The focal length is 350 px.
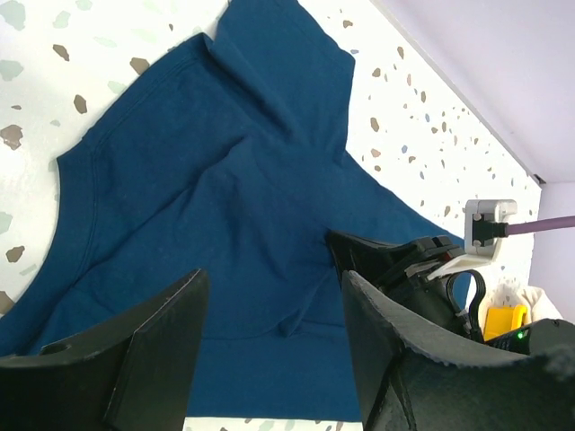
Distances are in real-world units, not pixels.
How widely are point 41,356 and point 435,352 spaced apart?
0.07m

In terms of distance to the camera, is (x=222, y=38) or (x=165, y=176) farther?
(x=222, y=38)

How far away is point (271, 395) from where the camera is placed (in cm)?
37.0

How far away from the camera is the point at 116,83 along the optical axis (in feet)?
0.91

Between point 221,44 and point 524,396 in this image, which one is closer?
point 524,396

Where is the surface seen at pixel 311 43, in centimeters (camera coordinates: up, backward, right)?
(19.9, -39.7, 2.0)

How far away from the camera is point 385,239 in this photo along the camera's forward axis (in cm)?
48.2

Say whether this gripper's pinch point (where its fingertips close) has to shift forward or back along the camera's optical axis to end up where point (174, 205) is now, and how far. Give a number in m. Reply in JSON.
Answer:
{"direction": "forward", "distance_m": 0.151}

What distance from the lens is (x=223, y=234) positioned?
12.96 inches

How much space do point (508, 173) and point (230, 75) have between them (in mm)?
654

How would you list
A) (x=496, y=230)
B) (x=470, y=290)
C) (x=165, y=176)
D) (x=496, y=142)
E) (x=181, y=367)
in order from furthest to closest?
1. (x=496, y=142)
2. (x=470, y=290)
3. (x=165, y=176)
4. (x=496, y=230)
5. (x=181, y=367)

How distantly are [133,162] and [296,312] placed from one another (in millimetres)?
226

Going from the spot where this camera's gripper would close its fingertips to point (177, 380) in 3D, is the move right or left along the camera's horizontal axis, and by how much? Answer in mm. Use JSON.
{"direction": "left", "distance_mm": 27}

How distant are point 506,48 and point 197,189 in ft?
1.65

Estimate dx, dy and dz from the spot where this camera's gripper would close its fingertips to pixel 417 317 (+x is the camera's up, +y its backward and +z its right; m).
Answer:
(-0.002, 0.054, 0.042)

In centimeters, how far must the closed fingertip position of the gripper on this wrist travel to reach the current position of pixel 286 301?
24.0

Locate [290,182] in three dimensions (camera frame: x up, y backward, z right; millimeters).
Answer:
(39, -380, -3)

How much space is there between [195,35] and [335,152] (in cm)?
19.4

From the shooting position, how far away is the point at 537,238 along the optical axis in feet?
2.81

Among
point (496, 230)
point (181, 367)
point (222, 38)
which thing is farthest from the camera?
point (222, 38)

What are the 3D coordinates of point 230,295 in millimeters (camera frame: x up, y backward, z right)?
(-74, -336, -60)

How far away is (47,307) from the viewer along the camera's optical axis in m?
0.25

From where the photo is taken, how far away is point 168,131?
0.30m

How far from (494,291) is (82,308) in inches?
28.14

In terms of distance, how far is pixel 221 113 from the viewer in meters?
0.33

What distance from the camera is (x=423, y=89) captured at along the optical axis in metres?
0.54
